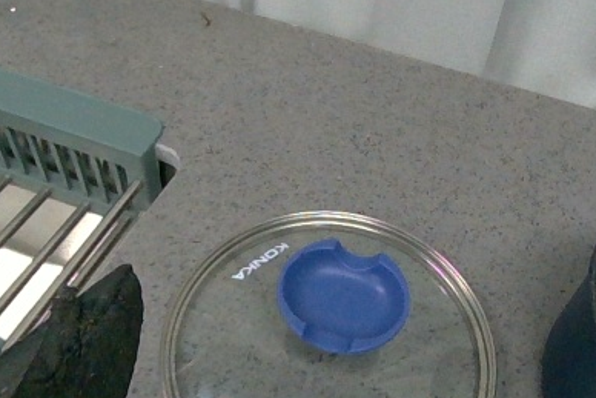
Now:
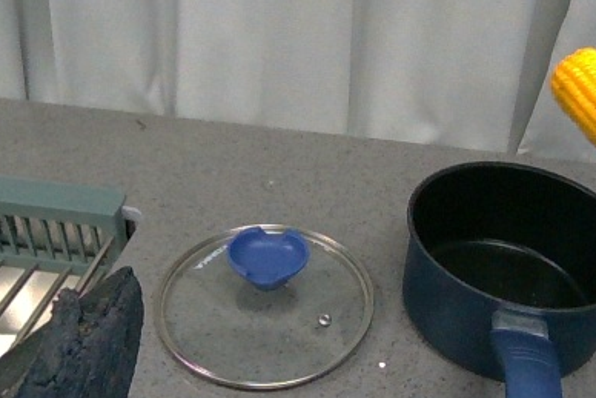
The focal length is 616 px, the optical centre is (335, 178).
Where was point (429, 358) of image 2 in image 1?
out of view
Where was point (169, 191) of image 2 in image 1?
[224, 128]
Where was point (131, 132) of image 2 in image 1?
[191, 29]
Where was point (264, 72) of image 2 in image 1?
out of view
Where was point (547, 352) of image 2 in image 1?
out of view
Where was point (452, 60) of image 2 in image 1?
out of view
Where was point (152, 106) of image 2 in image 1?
out of view
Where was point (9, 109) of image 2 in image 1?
out of view
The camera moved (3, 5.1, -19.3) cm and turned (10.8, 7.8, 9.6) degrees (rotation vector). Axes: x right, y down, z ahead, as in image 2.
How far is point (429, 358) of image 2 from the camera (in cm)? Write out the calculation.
In image 1: out of view, so can't triangulate
Estimated depth ≈ 45.4 cm
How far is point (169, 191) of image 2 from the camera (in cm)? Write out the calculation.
In image 1: (224, 128)
Lens distortion: small
With the camera's turn undone = (224, 128) rotated by (-10.8, -7.8, -9.6) degrees = (137, 272)
Parallax in y = 272 − 191 = 81 px
Pixels from centre = 272 − 178 = 94 px
Depth = (focal length × move down − pixels from centre × move ahead) ÷ parallax = (616 × 5.1 − 94 × (-19.3)) ÷ 81 = (3141.6 − (-1814.2)) ÷ 81 = 4955.8 ÷ 81 = 61.2 cm
